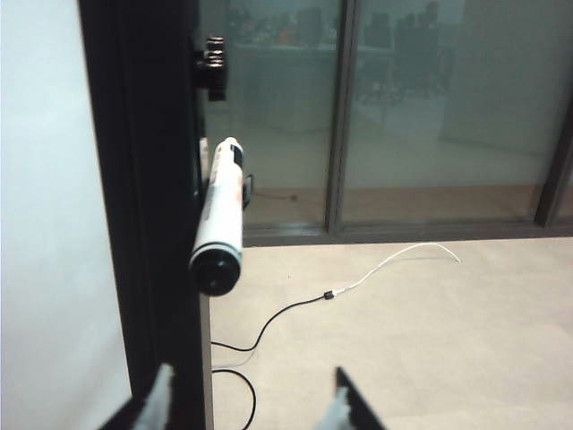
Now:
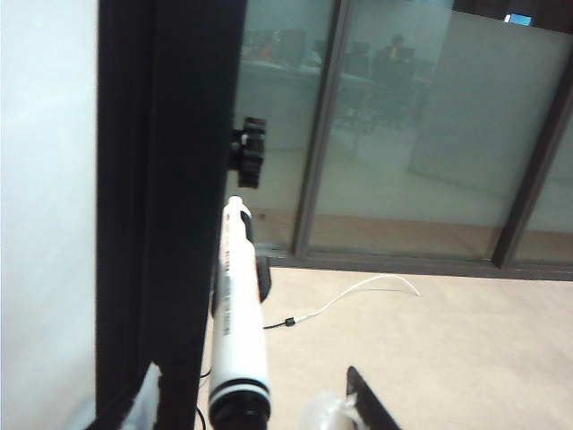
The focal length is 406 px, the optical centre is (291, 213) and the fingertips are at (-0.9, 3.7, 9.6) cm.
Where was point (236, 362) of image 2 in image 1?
[213, 234]
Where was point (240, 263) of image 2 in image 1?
[225, 178]
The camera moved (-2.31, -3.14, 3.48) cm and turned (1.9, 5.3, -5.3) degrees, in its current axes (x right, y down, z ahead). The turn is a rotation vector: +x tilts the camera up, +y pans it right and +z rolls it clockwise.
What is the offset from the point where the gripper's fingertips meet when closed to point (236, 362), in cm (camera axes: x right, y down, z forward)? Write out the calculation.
In image 1: (213, 234)
Lens distortion: small
Corrected for the turn = (213, 234) rotated by (-1.9, -5.3, 5.3) degrees = (171, 239)
Parallax in y = 239 - 362 = -123 px
Pixels from centre = 239 - 213 = 26 px
Depth = (focal length × move down - pixels from centre × move ahead) / parallax = (406 × (-3.14) - 26 × 3.48) / (-123) = (-1274.84 - 90.48) / (-123) = -1365.32 / (-123) = 11.1 cm
Right of the camera = (x - centre x) × depth / focal length = (236 - 291) × 11.1 / 406 = -1.5 cm
Down from the camera = (y - centre y) × depth / focal length = (362 - 213) × 11.1 / 406 = 4.1 cm
Offset = (right, down, depth) - fingertips = (-1.5, 4.1, 11.1) - (-0.9, 3.7, 9.6) = (-0.6, 0.4, 1.5) cm
Would the fingertips close on that exact spot? maybe
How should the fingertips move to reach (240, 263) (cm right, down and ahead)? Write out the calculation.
In image 1: (225, 178)
Lens distortion: small
Corrected for the turn = (225, 178) rotated by (-1.9, -5.3, 5.3) degrees = (189, 183)
Parallax in y = 183 - 263 = -80 px
Pixels from centre = 183 - 213 = -30 px
Depth = (focal length × move down - pixels from centre × move ahead) / parallax = (406 × (-3.14) - (-30) × 3.48) / (-80) = (-1274.84 - (-104.4)) / (-80) = -1170.44 / (-80) = 14.6 cm
Right of the camera = (x - centre x) × depth / focal length = (240 - 291) × 14.6 / 406 = -1.8 cm
Down from the camera = (y - centre y) × depth / focal length = (263 - 213) × 14.6 / 406 = 1.8 cm
Offset = (right, down, depth) - fingertips = (-1.8, 1.8, 14.6) - (-0.9, 3.7, 9.6) = (-0.9, -1.9, 5.0) cm
Would the fingertips close on that exact spot? no
